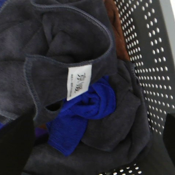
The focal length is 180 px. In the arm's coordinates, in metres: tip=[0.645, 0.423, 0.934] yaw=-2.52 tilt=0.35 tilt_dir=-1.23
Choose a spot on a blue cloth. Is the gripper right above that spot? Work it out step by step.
Blue cloth: pixel (81, 113)
Where the gripper would land: (87, 98)
Gap right in the image ≈ -0.008 m
Gap up in the image ≈ -0.020 m
Image right, in the arm's axes = (cos(yaw), sin(yaw)) = (cos(-2.52), sin(-2.52)) = (-0.813, -0.582)
Image up, in the arm's axes = (-sin(yaw), cos(yaw)) = (0.582, -0.813)
Move = gap right × image right + gap up × image up = -0.008 × (-0.813, -0.582) + (-0.020) × (0.582, -0.813) = (-0.005, 0.021) m
Target = tip + move = (0.645, 0.423) + (-0.005, 0.021) = (0.640, 0.444) m
Length of the move = √((-0.005)² + 0.021²) = 0.022 m
Lined up (within 0.02 m)? 0.022 ≥ 0.02, so no
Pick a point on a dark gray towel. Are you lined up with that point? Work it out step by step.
Dark gray towel: pixel (55, 39)
Where the gripper would land: (87, 98)
Gap right in the image ≈ -0.039 m
Gap up in the image ≈ 0.074 m
Image right, in the arm's axes = (cos(yaw), sin(yaw)) = (cos(-2.52), sin(-2.52)) = (-0.813, -0.582)
Image up, in the arm's axes = (-sin(yaw), cos(yaw)) = (0.582, -0.813)
Move = gap right × image right + gap up × image up = -0.039 × (-0.813, -0.582) + 0.074 × (0.582, -0.813) = (0.075, -0.037) m
Target = tip + move = (0.645, 0.423) + (0.075, -0.037) = (0.720, 0.386) m
Length of the move = √(0.075² + (-0.037)²) = 0.084 m
Lined up (within 0.02 m)? 0.084 ≥ 0.02, so no
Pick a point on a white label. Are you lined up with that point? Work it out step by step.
White label: pixel (79, 81)
Where the gripper would land: (87, 98)
Gap right in the image ≈ -0.013 m
Gap up in the image ≈ 0.028 m
Image right, in the arm's axes = (cos(yaw), sin(yaw)) = (cos(-2.52), sin(-2.52)) = (-0.813, -0.582)
Image up, in the arm's axes = (-sin(yaw), cos(yaw)) = (0.582, -0.813)
Move = gap right × image right + gap up × image up = -0.013 × (-0.813, -0.582) + 0.028 × (0.582, -0.813) = (0.027, -0.015) m
Target = tip + move = (0.645, 0.423) + (0.027, -0.015) = (0.672, 0.408) m
Length of the move = √(0.027² + (-0.015)²) = 0.031 m
Lined up (within 0.02 m)? 0.031 ≥ 0.02, so no
